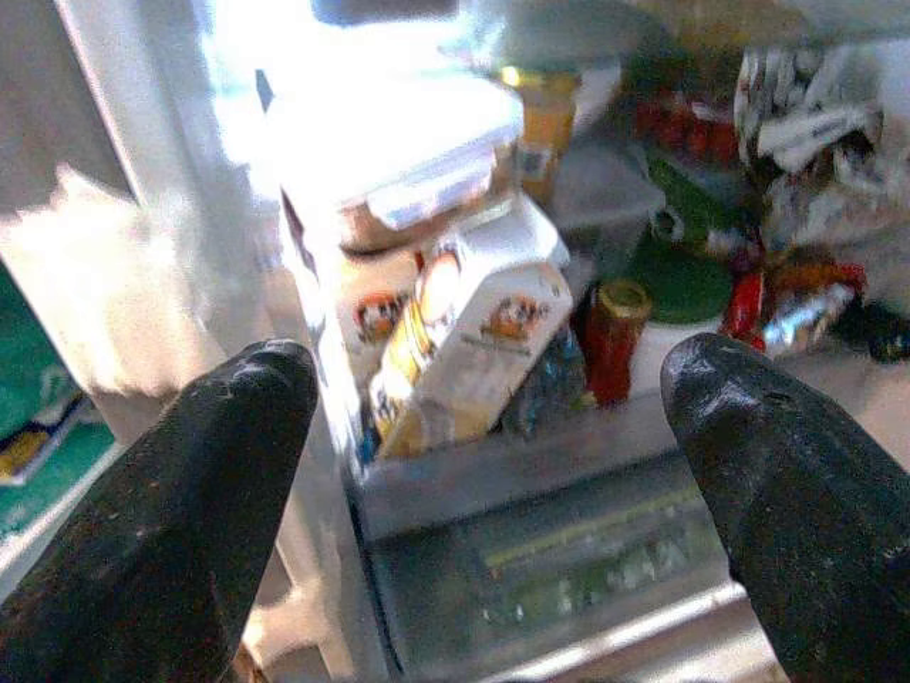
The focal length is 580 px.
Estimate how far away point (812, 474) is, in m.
0.065
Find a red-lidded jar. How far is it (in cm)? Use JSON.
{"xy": [620, 302], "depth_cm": 39.6}
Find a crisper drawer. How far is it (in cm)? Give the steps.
Location: (481, 594)
Edge pixels: (526, 499), (570, 642)
Size in pixels = sqrt((570 - 526)**2 + (642 - 499)**2) = 150 px
True size ~ 11.3 cm
Depth = focal length * true size / size in pixels = 580 * 11.3 / 150 = 43.7 cm
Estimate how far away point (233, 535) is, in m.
0.071
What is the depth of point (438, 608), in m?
0.441
